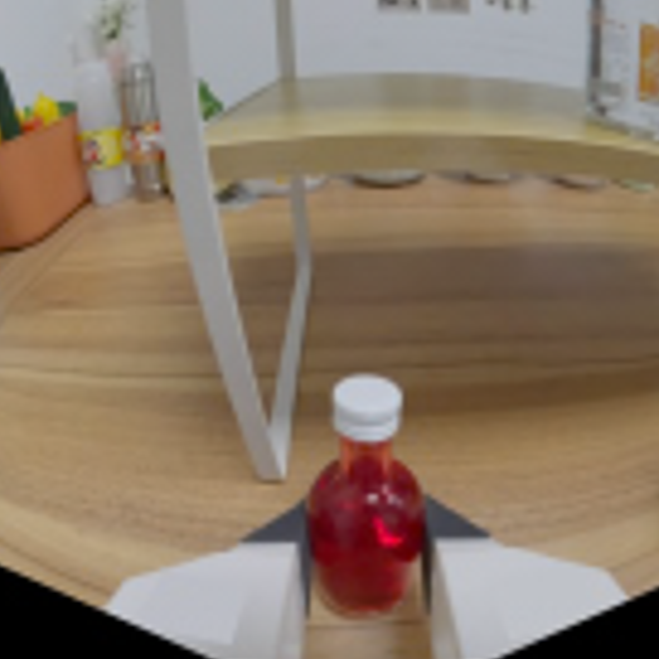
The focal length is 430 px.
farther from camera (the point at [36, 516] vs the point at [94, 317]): the point at [94, 317]
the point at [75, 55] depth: 87.0 cm
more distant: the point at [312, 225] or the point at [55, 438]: the point at [312, 225]
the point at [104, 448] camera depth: 21.6 cm
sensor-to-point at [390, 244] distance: 38.6 cm
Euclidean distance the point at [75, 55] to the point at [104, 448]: 125.1 cm
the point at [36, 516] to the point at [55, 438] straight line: 5.9 cm
